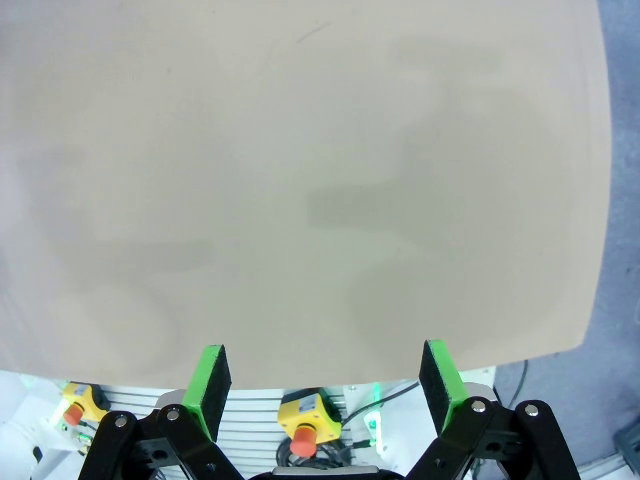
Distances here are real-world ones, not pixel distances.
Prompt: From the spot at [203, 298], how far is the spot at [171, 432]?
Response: approximately 0.270 m

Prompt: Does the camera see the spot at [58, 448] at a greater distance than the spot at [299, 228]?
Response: yes

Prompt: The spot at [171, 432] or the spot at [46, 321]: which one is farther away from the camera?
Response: the spot at [46, 321]

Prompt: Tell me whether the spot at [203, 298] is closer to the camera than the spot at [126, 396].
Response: yes

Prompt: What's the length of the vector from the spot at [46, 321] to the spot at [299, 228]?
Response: approximately 0.377 m

